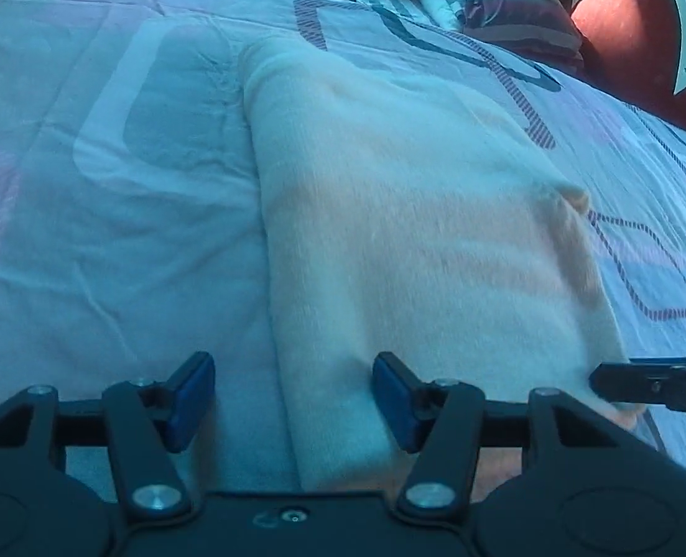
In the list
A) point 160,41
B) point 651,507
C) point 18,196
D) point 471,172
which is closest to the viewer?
point 651,507

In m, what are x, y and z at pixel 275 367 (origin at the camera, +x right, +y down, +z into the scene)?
(-0.025, 0.033, 0.170)

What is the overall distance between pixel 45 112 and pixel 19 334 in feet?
0.496

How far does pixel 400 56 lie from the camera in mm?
420

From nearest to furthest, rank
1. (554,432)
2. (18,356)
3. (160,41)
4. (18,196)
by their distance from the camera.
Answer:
(554,432), (18,356), (18,196), (160,41)

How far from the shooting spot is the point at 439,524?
5.9 centimetres

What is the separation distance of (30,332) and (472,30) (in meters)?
1.566

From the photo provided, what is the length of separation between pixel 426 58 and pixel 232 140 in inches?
11.17

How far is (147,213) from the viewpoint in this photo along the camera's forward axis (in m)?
0.196

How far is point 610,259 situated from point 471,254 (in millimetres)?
169

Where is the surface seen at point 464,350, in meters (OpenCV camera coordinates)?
(0.048, 0.028, 0.177)

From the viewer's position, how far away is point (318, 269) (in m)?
0.168

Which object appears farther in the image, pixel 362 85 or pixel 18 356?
pixel 362 85

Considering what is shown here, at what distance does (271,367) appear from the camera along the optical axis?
16.9cm

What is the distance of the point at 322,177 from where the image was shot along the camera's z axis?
18.9cm

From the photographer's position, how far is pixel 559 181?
0.246m

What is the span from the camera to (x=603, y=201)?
1.177ft

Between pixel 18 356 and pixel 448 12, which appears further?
pixel 448 12

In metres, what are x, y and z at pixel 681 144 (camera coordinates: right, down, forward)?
(0.610, -0.223, 0.634)

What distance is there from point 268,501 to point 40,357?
123mm

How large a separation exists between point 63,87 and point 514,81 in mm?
470

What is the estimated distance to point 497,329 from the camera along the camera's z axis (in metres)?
0.189
